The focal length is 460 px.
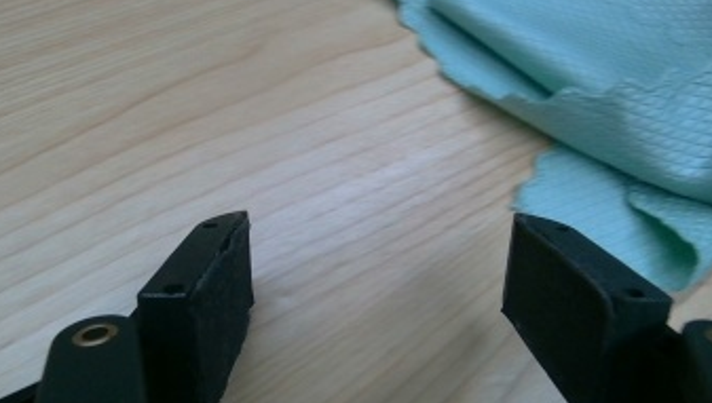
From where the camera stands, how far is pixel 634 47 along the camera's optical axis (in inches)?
6.25

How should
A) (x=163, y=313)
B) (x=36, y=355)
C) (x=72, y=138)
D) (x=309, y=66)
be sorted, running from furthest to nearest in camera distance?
1. (x=309, y=66)
2. (x=72, y=138)
3. (x=36, y=355)
4. (x=163, y=313)

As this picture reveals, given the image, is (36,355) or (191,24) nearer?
(36,355)

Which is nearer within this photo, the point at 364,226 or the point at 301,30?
the point at 364,226

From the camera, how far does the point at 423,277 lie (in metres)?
0.118

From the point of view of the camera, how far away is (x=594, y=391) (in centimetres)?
6.6

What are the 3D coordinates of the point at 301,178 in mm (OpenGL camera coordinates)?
(-15, 6, -127)

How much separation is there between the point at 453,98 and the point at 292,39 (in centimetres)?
5.6

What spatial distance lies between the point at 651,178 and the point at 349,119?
3.49 inches

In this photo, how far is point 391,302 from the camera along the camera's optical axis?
11.3 centimetres

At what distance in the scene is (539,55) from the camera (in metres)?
0.151

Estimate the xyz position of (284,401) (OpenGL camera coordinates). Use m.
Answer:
(-0.016, -0.044, -0.098)

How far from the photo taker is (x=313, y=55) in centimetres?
15.1

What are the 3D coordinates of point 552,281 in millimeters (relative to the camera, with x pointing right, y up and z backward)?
(33, -14, -78)

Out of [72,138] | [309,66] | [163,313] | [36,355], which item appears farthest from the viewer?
[309,66]

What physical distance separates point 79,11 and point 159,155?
6.5 centimetres

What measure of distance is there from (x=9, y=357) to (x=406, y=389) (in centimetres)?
8.8

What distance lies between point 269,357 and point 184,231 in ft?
0.128

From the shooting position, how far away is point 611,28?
6.40 inches

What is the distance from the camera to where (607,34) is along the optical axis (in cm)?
16.1

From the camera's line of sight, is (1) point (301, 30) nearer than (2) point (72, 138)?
No

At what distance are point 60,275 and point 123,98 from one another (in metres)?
0.056

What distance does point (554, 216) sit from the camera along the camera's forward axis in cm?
13.2
